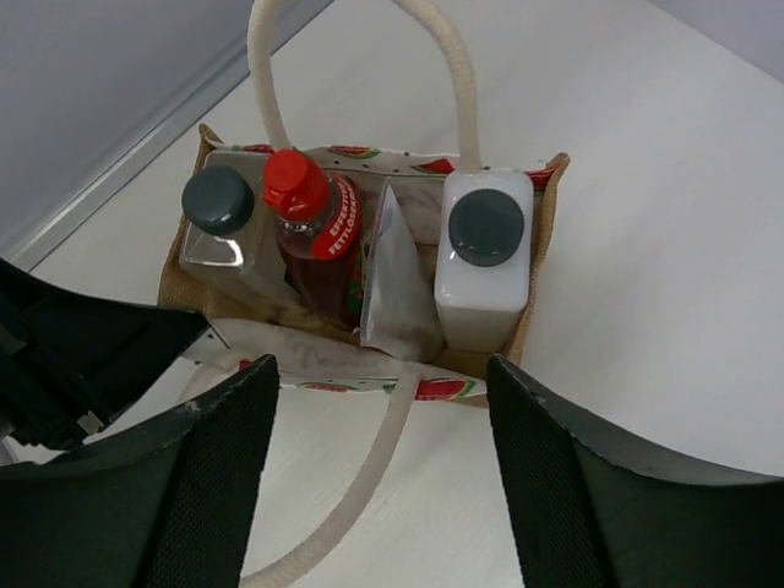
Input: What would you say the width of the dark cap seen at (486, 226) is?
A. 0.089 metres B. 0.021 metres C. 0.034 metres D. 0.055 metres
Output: C
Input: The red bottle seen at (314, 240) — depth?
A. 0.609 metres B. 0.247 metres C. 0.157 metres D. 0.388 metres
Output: B
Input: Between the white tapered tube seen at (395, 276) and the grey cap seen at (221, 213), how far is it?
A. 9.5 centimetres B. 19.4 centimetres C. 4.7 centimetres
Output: A
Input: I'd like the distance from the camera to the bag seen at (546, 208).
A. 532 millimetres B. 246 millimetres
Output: B
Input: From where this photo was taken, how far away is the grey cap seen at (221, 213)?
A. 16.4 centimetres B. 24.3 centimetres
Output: B
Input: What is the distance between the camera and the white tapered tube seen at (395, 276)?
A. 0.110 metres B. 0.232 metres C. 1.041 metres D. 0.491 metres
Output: B
